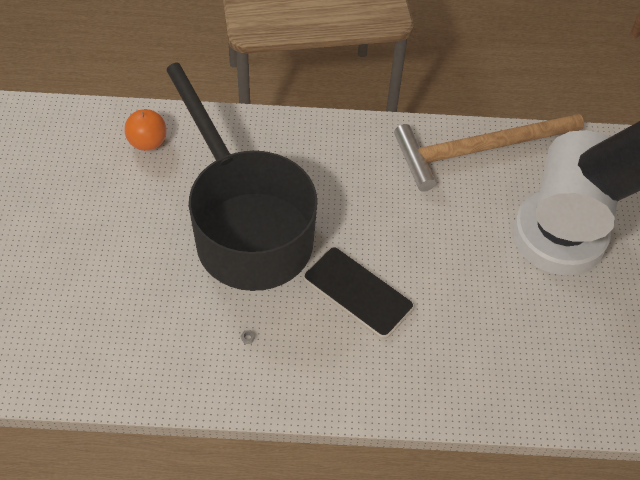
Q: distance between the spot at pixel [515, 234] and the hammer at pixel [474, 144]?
~0.5 ft
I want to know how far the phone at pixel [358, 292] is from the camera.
~4.2 ft
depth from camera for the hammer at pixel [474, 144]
~4.6 ft
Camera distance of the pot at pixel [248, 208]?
~4.5 ft
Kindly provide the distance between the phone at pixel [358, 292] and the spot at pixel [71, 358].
~1.3 ft
